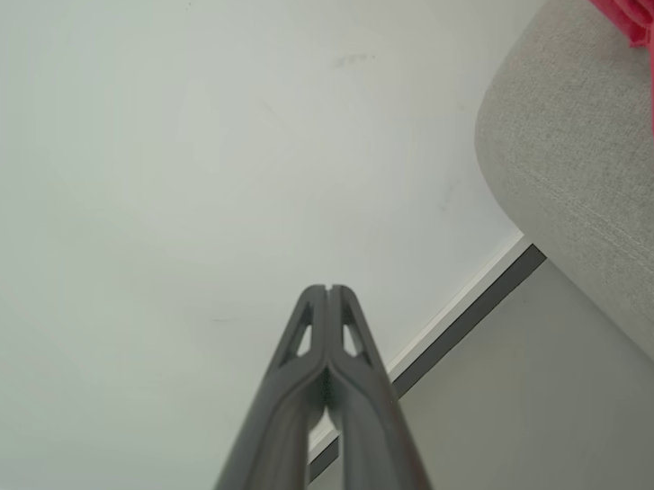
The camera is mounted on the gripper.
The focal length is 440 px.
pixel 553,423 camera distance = 540 millimeters.
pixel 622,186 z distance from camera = 237 millimeters.
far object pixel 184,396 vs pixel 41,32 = Pixel 184,396.
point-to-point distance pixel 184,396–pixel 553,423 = 587 millimeters.
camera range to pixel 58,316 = 665 millimeters.
